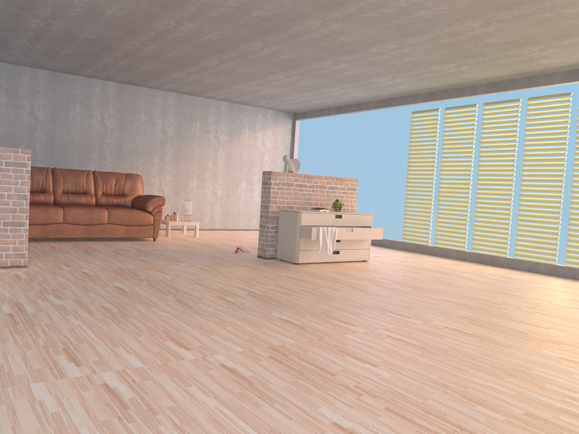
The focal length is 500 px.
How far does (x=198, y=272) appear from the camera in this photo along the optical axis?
4822 mm

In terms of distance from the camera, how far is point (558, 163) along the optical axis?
6.11 meters

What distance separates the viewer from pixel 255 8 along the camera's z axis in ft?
15.0

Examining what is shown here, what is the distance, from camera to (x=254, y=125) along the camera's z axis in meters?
9.99

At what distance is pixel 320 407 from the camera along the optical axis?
193cm

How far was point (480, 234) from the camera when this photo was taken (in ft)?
22.8

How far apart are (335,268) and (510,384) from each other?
337 centimetres

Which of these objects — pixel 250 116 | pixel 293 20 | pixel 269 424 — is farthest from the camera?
pixel 250 116

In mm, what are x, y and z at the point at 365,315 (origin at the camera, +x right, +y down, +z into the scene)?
(529, 683, 3489)

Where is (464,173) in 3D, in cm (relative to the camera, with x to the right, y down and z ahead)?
(251, -63, 719)

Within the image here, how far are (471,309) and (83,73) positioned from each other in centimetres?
673

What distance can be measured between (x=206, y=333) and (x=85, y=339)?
0.63m

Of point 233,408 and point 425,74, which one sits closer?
point 233,408

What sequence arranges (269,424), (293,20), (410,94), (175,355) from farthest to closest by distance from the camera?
(410,94)
(293,20)
(175,355)
(269,424)

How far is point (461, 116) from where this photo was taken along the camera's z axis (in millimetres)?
7230

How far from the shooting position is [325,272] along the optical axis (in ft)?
17.3

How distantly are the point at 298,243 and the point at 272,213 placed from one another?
0.55m

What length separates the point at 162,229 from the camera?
9.04m

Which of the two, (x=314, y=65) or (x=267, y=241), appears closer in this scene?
(x=267, y=241)

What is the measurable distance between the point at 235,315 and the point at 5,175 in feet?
8.48

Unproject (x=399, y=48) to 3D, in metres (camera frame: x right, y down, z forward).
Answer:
(1.21, -1.85, 5.53)

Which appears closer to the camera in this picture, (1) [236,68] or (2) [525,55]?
(2) [525,55]

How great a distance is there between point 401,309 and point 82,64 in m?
5.92
